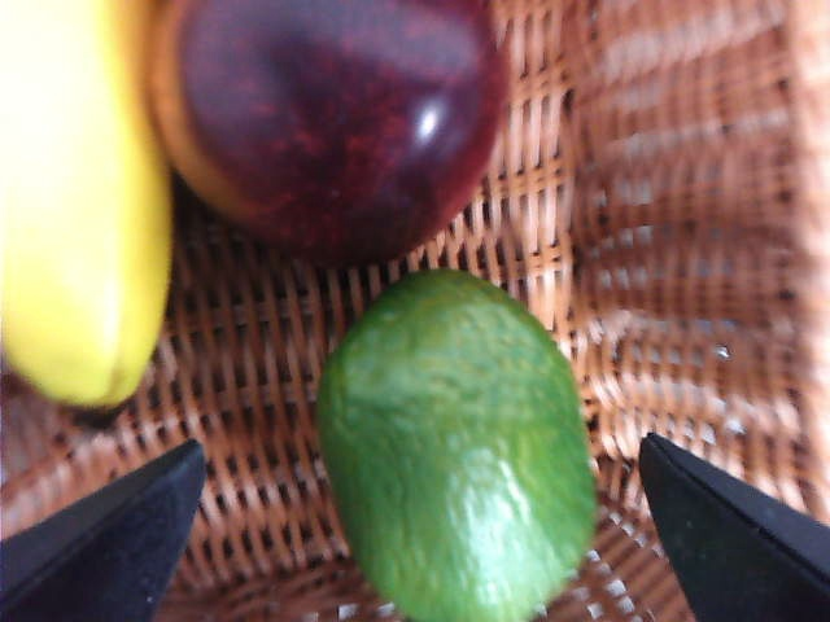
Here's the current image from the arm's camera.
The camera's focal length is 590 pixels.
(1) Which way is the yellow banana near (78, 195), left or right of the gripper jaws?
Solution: Left
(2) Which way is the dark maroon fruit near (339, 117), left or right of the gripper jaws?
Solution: Left
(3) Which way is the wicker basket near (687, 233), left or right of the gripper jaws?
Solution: Right
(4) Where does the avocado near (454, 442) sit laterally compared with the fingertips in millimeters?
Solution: Right 4mm
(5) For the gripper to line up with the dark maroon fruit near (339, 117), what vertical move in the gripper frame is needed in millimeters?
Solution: Up 67mm
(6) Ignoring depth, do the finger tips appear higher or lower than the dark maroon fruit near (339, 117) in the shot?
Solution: Lower
